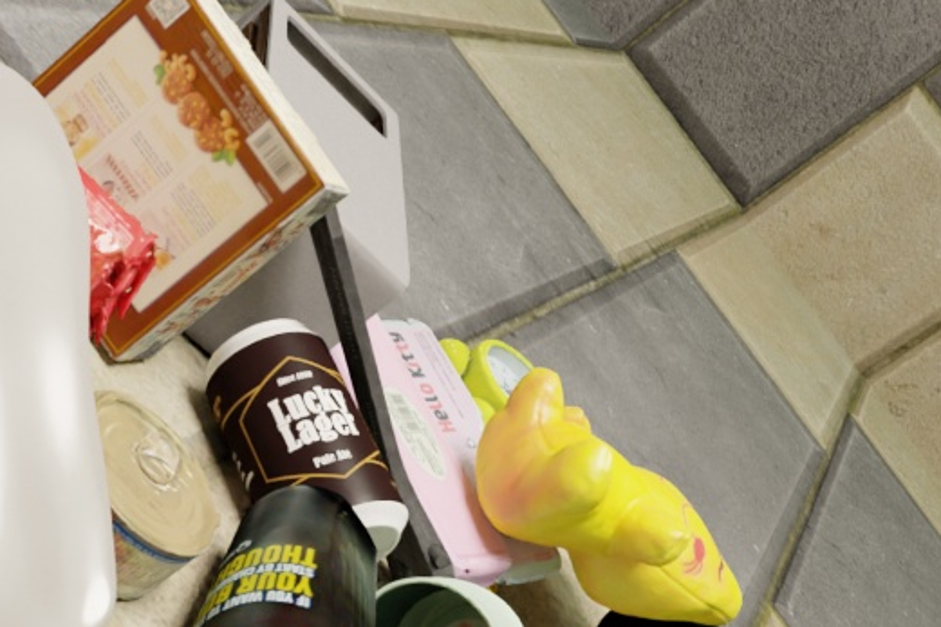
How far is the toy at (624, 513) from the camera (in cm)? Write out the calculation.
Edges: (496, 411), (723, 626)
Physical size ~ 19.0 cm
Size in pixels = sqrt((723 - 496)**2 + (626 - 411)**2) = 313 px
Focal length ~ 1660 px
Depth = focal length * physical size / size in pixels = 1660 * 19.0 / 313 = 100.8 cm
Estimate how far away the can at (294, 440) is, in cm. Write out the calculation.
Edges: (254, 323), (380, 563)
Physical size ~ 14.2 cm
Size in pixels = sqrt((380 - 254)**2 + (563 - 323)**2) = 271 px
Depth = focal length * physical size / size in pixels = 1660 * 14.2 / 271 = 87.0 cm
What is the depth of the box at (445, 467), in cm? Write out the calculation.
Edges: (373, 317), (514, 585)
Physical size ~ 18.7 cm
Size in pixels = sqrt((514 - 373)**2 + (585 - 317)**2) = 303 px
Depth = focal length * physical size / size in pixels = 1660 * 18.7 / 303 = 102.4 cm
